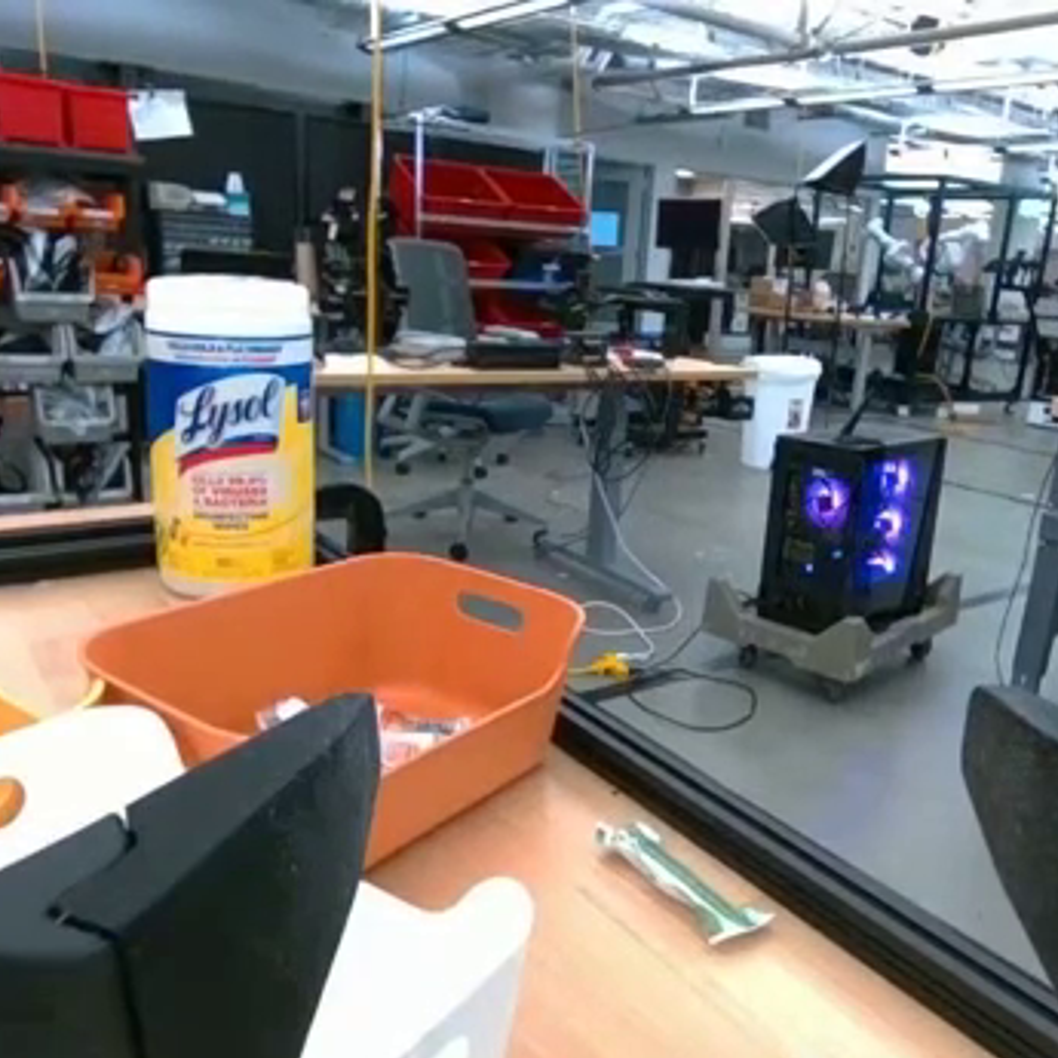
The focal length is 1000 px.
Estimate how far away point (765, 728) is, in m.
2.344
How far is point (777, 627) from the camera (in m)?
2.550
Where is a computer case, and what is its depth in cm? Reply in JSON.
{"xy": [857, 486], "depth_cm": 240.3}
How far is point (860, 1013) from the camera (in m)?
0.343
